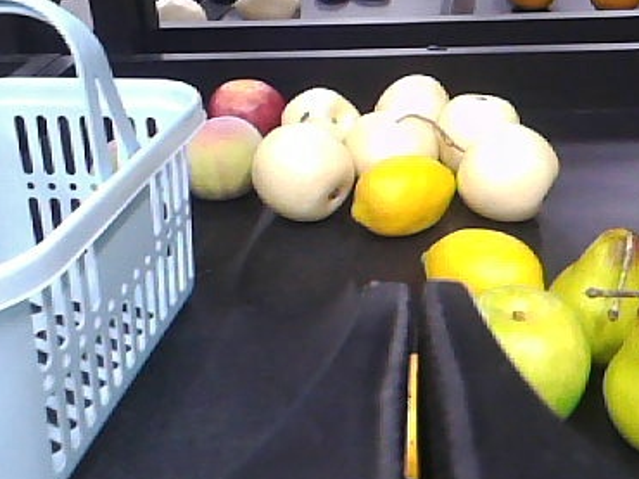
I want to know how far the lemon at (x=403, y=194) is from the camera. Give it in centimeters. The depth is 67.5 cm.
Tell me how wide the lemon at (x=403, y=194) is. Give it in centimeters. Around 8.2 cm, I'd say.
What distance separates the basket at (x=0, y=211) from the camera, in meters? Roughly 0.639 m from the viewpoint.
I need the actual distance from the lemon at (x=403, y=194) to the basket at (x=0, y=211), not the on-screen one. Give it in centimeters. ~29.9 cm
